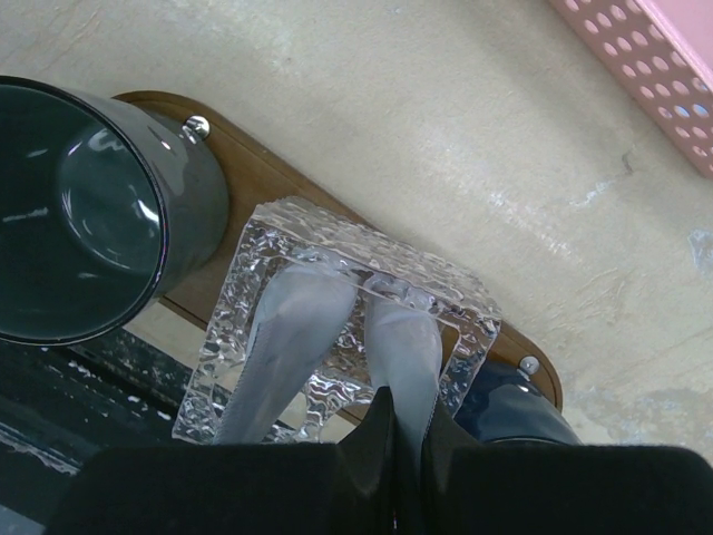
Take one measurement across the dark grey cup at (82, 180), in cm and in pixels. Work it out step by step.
Physical size: about 8.3 cm
Endpoints: (82, 93), (82, 340)
Size in the image = 340 - 93 = 247 px
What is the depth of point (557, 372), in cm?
28.5
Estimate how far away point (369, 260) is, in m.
0.184
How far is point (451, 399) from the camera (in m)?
0.186
